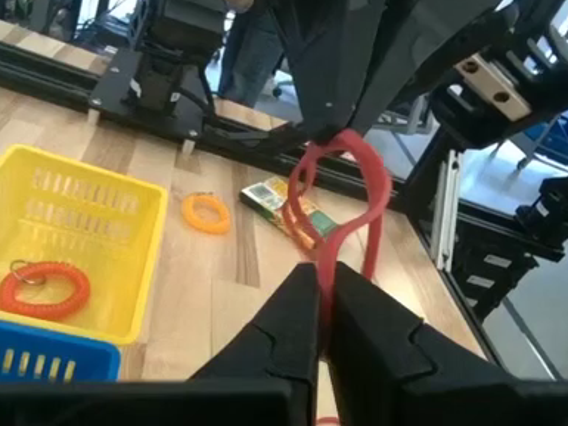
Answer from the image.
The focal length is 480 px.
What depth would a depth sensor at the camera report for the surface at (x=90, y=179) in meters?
0.348 m.
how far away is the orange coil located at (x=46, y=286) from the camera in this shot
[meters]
0.313 m.
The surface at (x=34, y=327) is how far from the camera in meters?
0.225 m.
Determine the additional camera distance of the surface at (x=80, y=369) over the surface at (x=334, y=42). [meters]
0.100 m.
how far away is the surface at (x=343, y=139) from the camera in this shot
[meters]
0.122 m.
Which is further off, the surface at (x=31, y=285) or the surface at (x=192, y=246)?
The surface at (x=192, y=246).
